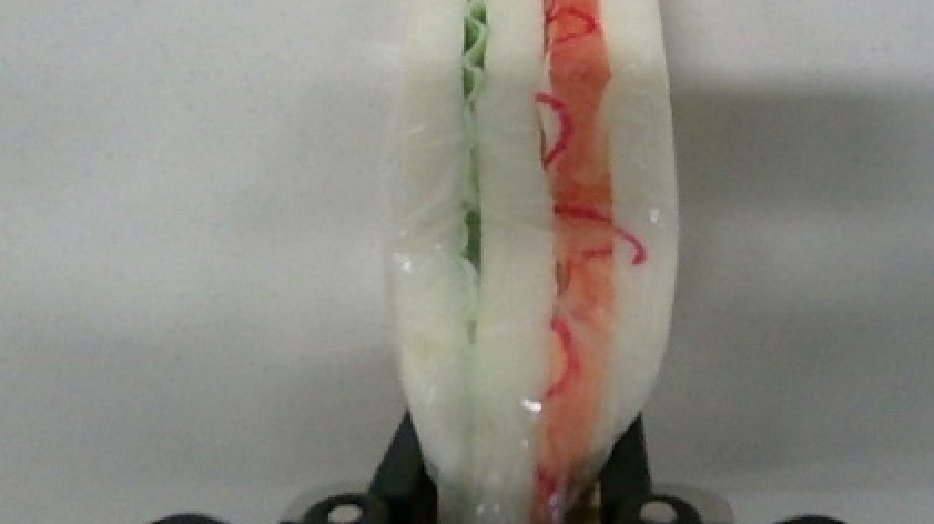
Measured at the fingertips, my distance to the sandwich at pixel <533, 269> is 44 mm.
